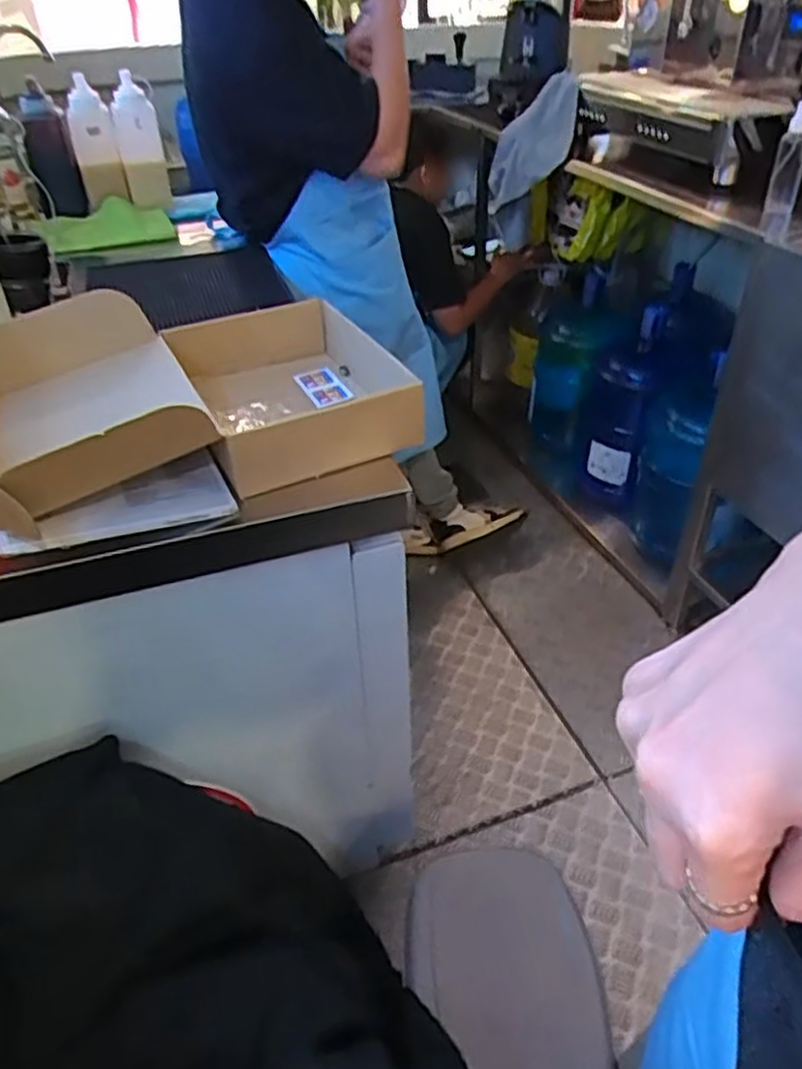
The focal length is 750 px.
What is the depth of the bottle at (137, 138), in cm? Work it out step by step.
Endpoints: (124, 69), (153, 208)
Physical span ≈ 26.3 cm
Span in pixels = √((153 - 124)² + (208 - 69)²) = 142 px
Depth = focal length · physical span / span in pixels = 750 · 26.3 / 142 = 138.9 cm
